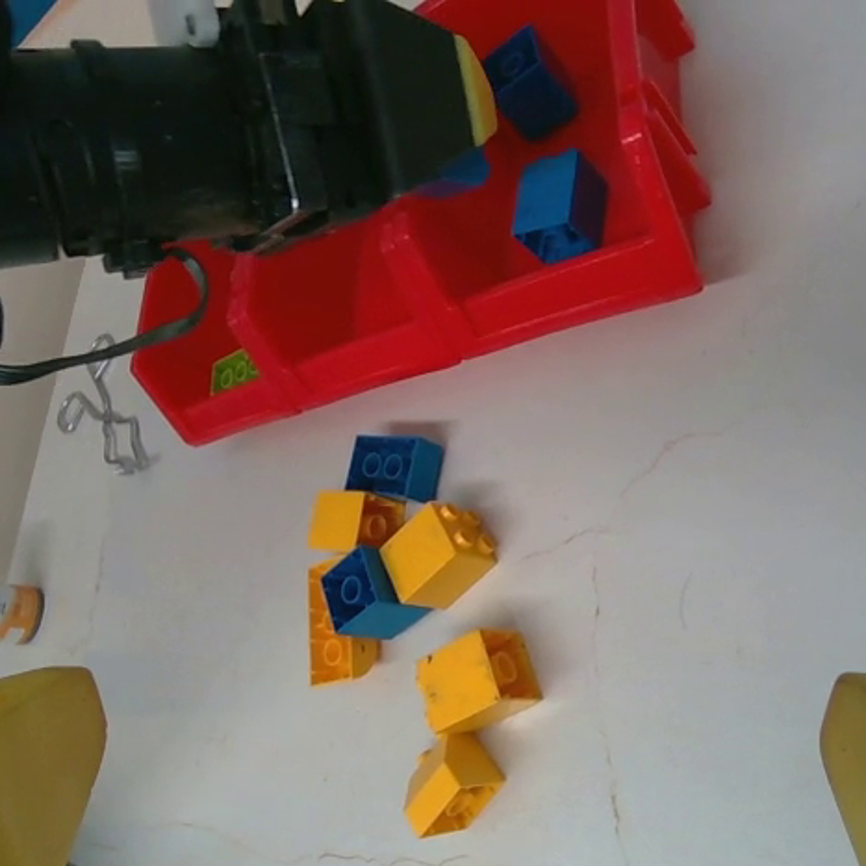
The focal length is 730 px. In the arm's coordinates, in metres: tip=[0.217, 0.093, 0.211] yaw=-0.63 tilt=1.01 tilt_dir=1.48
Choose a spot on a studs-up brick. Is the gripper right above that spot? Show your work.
Studs-up brick: pixel (358, 594)
Where the gripper would land: (839, 708)
Error right in the image ≈ -0.190 m
Error up in the image ≈ 0.050 m
Image right, in the arm's axes = (cos(yaw), sin(yaw)) = (cos(-0.63), sin(-0.63)) = (0.808, -0.589)
Image up, in the arm's axes = (-sin(yaw), cos(yaw)) = (0.589, 0.808)
Move = error right × image right + error up × image up = -0.190 × (0.808, -0.589) + 0.050 × (0.589, 0.808) = (-0.124, 0.152) m
Goal = tip + move = (0.217, 0.093) + (-0.124, 0.152) = (0.093, 0.245) m
Distance to move = √((-0.124)² + 0.152²) = 0.196 m
Lined up (within 0.02 m)? 0.196 ≥ 0.02, so no
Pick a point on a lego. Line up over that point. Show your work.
Lego: pixel (479, 681)
Where the gripper would land: (839, 708)
Error right in the image ≈ -0.127 m
Error up in the image ≈ 0.009 m
Image right, in the arm's axes = (cos(yaw), sin(yaw)) = (cos(-0.63), sin(-0.63)) = (0.808, -0.589)
Image up, in the arm's axes = (-sin(yaw), cos(yaw)) = (0.589, 0.808)
Move = error right × image right + error up × image up = -0.127 × (0.808, -0.589) + 0.009 × (0.589, 0.808) = (-0.097, 0.082) m
Goal = tip + move = (0.217, 0.093) + (-0.097, 0.082) = (0.120, 0.175) m
Distance to move = √((-0.097)² + 0.082²) = 0.127 m
Lined up before moving (within 0.02 m)? 0.127 ≥ 0.02, so no
